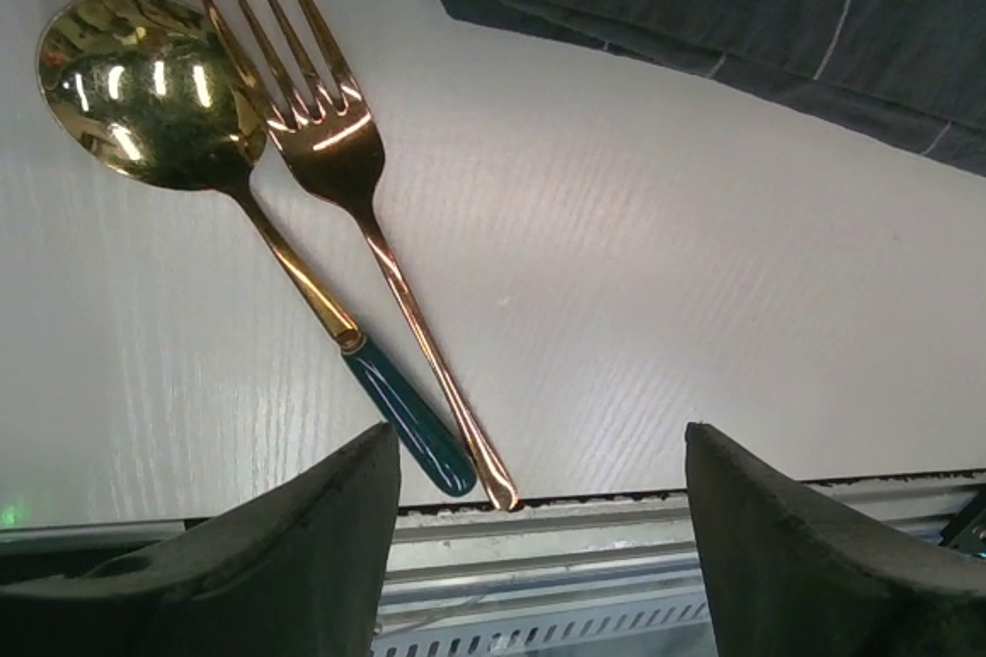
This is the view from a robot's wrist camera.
In 3D, how far are the fingertips from the gold spoon at 293,276? Report lengths in millimeters.

84 mm

side-to-side offset of the rose-gold fork at 395,288 from fingertips
Report lengths in millimeters.

42 mm to the left

Approach-axis distance from fingertips to the rose-gold fork at 395,288, please. Report lengths in millimeters.

58 mm

